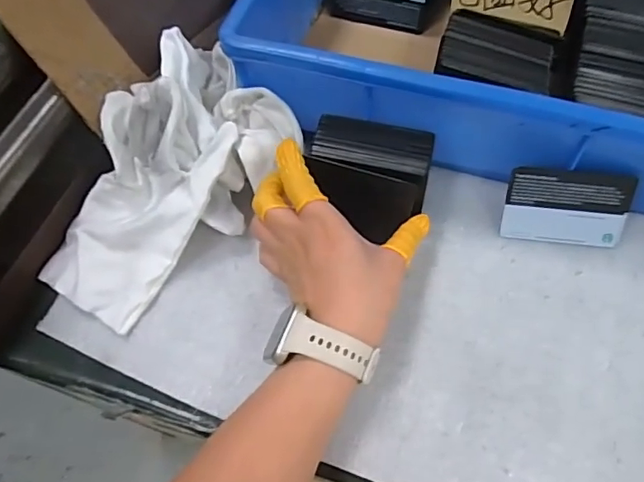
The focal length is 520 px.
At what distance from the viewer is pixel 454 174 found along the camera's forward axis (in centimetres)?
41.6

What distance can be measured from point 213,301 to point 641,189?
0.315m

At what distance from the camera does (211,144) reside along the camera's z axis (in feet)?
1.263

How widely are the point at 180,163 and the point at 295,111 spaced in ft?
0.299

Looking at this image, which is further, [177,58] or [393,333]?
[177,58]

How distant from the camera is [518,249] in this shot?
1.227ft

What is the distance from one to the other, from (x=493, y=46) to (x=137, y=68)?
0.277 m

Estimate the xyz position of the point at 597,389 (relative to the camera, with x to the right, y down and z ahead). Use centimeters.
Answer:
(18.0, 9.7, 31.9)

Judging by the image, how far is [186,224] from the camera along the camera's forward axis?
38.1 cm

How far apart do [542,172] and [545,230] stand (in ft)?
0.147

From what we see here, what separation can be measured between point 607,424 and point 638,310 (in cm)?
8.7

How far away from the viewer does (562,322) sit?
344 mm

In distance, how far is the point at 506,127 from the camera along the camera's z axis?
1.170 feet

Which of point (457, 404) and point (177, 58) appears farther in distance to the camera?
point (177, 58)

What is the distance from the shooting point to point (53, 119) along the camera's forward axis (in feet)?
1.308

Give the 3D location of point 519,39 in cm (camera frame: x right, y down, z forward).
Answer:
(15.6, -15.8, 39.7)

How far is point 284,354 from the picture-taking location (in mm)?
305

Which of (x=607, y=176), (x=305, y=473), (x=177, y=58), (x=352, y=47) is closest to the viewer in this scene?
(x=305, y=473)

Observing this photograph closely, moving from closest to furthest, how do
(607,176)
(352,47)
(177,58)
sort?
(607,176) < (177,58) < (352,47)

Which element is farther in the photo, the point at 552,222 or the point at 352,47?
the point at 352,47

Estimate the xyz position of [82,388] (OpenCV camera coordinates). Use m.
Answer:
(-0.162, 0.101, 0.373)

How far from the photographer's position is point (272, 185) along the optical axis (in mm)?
342

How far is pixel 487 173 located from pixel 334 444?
0.229m
